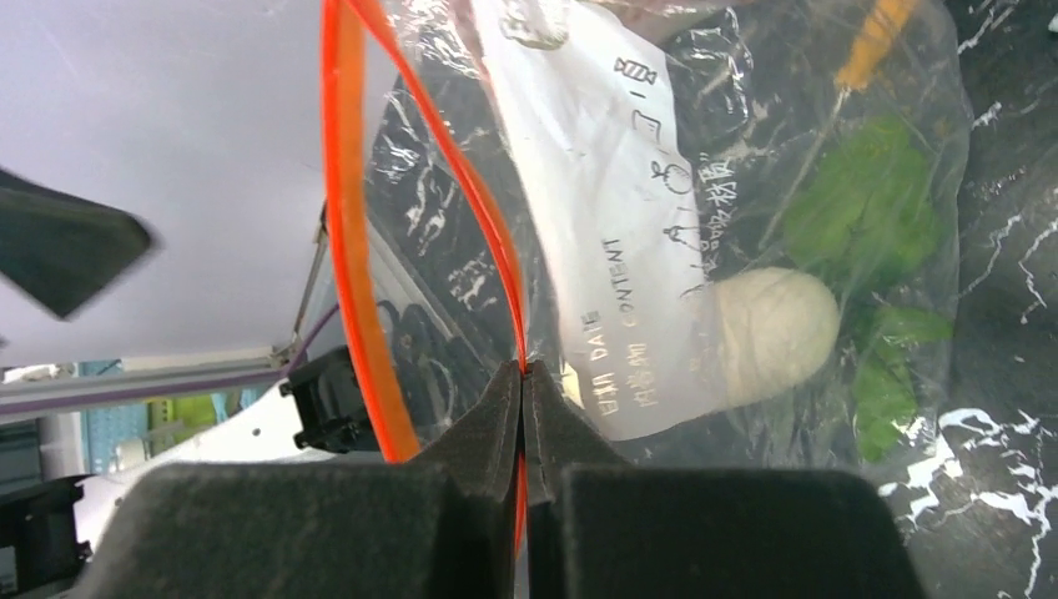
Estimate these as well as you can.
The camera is 0.328 meters above the table.
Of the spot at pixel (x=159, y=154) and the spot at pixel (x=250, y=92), the spot at pixel (x=250, y=92) is lower.
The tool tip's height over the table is 0.215 meters.
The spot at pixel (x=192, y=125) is 0.122 meters above the table.
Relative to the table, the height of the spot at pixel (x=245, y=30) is 0.097 meters.
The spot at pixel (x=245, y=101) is 0.080 meters above the table.
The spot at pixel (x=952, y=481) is 0.000 meters above the table.
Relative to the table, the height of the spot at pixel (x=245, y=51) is 0.092 meters.
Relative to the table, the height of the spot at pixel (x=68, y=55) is 0.222 meters.
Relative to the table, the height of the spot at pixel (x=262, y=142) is 0.052 meters.
